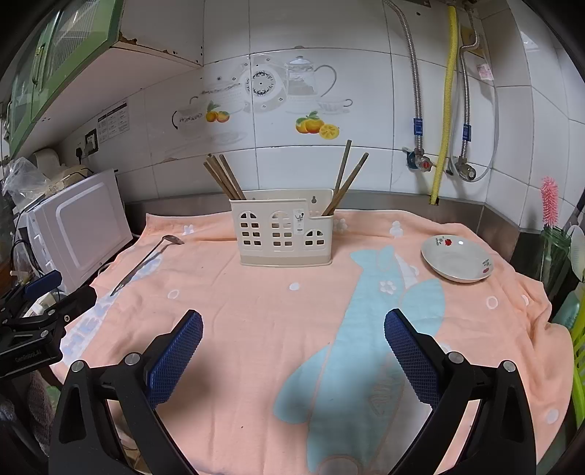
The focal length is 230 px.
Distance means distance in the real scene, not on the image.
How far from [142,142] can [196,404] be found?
679 mm

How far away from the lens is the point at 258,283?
419mm

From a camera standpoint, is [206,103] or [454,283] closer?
[454,283]

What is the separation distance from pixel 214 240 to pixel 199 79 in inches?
17.15

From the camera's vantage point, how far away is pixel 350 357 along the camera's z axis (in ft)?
0.89

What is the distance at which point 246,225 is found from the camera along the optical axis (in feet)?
1.40

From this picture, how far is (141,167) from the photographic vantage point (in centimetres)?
55.3

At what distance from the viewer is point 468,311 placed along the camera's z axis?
296 mm

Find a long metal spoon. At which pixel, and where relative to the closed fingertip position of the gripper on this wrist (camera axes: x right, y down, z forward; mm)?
(129, 276), offset (-385, 28, 302)

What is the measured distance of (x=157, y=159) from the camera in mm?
537

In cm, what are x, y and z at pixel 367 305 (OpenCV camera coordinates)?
(12.7, 9.5, 35.5)

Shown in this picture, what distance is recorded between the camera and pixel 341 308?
0.35m

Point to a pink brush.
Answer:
(550, 204)

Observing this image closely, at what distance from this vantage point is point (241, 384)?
0.789 feet

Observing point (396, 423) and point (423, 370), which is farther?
point (396, 423)

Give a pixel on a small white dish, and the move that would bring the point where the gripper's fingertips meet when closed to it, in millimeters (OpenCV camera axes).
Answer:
[456,258], offset (388, -14, 298)

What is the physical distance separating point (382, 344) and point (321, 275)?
0.19 meters

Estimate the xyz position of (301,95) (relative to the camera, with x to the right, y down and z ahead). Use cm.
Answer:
(2.2, -35.0, 42.7)

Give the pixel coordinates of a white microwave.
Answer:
(76, 227)

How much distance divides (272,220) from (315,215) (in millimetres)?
101

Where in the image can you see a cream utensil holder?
(283, 234)

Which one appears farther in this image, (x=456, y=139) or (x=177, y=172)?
(x=177, y=172)
